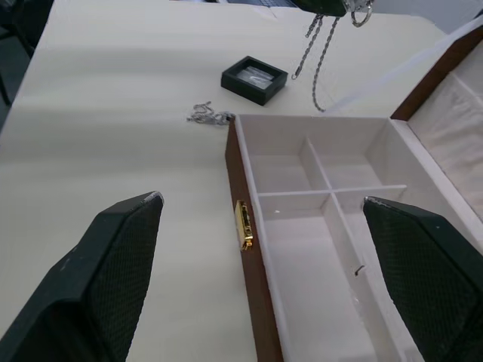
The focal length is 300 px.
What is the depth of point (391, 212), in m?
0.09
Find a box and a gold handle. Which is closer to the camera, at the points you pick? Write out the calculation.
Box: pixel (303, 173), depth ≈ 30.1 cm
Gold handle: pixel (245, 237), depth ≈ 20.4 cm
Compare the depths: 20.4 < 30.1
Answer: gold handle
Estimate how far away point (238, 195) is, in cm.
24.6
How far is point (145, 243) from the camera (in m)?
0.08
